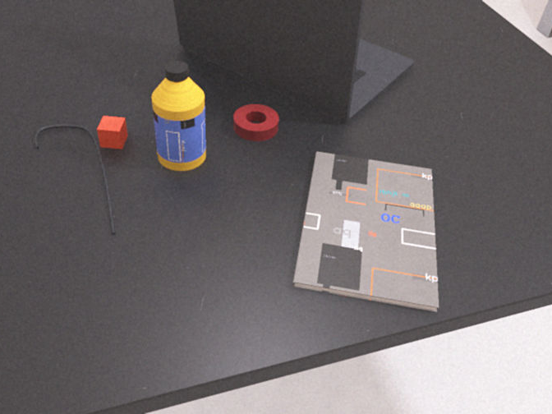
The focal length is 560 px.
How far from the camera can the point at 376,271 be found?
0.675 meters

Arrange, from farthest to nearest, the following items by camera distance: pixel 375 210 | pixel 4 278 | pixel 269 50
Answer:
1. pixel 269 50
2. pixel 375 210
3. pixel 4 278

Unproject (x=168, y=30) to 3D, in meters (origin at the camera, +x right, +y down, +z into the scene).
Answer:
(-0.205, -0.337, 1.071)

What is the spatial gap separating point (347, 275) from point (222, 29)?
0.485m

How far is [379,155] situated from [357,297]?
0.884 feet

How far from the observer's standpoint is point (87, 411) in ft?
1.766

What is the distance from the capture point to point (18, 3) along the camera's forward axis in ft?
3.643

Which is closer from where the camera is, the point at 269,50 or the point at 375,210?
the point at 375,210

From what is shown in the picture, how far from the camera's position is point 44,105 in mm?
879

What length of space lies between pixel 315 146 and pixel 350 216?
15.8cm

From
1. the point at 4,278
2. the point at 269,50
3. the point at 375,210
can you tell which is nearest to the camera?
the point at 4,278

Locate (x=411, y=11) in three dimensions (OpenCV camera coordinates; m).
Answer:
(0.284, -0.412, 1.195)

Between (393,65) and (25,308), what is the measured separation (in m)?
0.726

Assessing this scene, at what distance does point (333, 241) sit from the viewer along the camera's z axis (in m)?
0.705

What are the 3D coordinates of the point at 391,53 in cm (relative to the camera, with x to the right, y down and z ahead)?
(21.1, -28.1, 103.9)

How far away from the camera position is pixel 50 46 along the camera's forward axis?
1004 mm

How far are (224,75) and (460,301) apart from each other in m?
0.550

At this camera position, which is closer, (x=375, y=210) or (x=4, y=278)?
(x=4, y=278)

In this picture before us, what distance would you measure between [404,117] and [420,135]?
0.049 metres

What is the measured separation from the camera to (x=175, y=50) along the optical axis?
3.352 ft

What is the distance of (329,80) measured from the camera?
0.851 m

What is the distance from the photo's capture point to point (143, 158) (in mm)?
804
